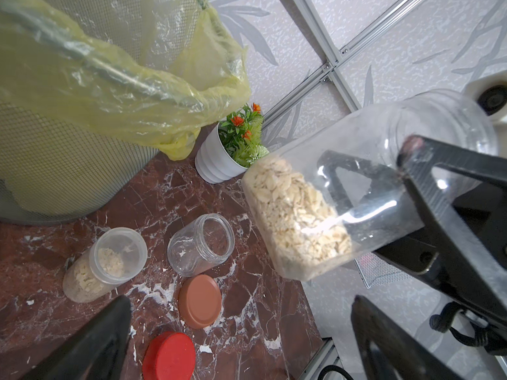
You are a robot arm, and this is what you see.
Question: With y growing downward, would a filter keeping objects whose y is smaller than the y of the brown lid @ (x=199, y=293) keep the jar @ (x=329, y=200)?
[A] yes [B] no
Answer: A

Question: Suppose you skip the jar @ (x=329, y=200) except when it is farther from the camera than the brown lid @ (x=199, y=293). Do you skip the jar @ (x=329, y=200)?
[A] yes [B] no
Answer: A

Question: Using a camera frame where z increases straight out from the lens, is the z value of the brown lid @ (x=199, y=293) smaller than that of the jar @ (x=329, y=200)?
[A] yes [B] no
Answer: B

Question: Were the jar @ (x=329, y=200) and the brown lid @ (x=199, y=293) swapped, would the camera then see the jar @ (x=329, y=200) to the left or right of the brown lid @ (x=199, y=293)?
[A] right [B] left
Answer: B

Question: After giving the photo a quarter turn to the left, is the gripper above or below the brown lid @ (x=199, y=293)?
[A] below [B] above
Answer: B

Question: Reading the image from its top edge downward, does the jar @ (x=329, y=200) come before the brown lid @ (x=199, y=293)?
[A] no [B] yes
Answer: B

